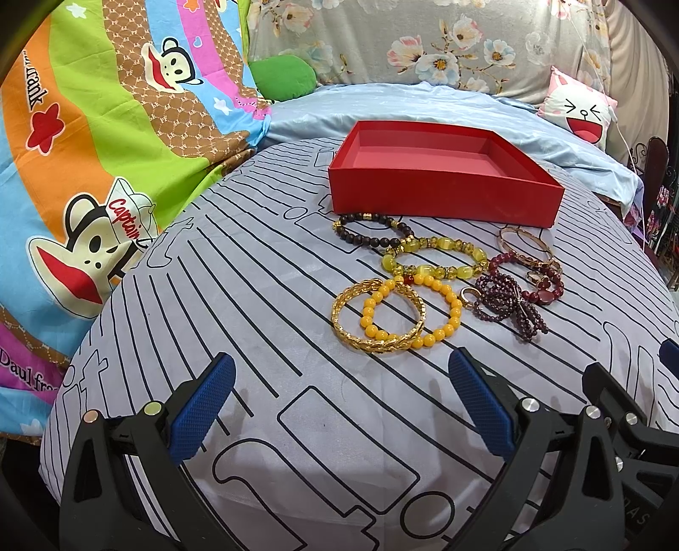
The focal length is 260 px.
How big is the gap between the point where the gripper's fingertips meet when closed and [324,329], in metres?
0.034

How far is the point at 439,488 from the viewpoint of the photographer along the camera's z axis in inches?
3.34

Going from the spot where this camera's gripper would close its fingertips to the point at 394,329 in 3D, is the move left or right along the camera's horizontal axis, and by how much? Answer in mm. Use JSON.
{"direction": "right", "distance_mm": 34}

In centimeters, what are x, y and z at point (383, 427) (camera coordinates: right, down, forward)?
(2.2, 7.6, 11.4)

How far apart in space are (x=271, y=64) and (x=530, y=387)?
1353 mm

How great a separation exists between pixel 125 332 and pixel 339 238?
0.214 metres

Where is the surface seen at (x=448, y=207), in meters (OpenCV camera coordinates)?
(0.103, -0.064, 0.227)

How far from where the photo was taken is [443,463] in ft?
0.310

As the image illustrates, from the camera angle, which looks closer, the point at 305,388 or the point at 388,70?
the point at 305,388

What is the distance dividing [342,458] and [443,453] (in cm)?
5.0

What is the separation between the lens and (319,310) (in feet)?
0.574

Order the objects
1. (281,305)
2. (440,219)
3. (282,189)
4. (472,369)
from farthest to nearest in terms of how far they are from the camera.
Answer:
(282,189) > (440,219) > (281,305) > (472,369)

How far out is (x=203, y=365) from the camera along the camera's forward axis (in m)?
0.148

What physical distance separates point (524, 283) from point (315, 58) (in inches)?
53.95

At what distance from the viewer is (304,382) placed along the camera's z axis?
138 mm

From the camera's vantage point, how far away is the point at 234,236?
24.9 cm

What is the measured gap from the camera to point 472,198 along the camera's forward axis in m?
0.214

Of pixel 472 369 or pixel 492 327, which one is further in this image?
pixel 492 327

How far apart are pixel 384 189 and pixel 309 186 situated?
12.7 centimetres

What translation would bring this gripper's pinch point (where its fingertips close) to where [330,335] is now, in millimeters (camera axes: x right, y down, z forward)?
(-6, 2, 29)

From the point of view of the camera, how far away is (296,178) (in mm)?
341

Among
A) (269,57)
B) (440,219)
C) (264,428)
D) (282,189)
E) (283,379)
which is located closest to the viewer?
(264,428)

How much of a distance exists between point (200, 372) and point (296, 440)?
0.078m

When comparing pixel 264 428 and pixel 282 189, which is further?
pixel 282 189

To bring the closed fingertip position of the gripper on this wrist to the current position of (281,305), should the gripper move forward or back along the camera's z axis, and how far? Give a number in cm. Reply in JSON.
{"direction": "forward", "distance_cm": 5.0}

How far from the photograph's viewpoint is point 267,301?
0.185 meters

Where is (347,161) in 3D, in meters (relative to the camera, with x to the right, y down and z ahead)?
(0.010, -0.145, 0.309)
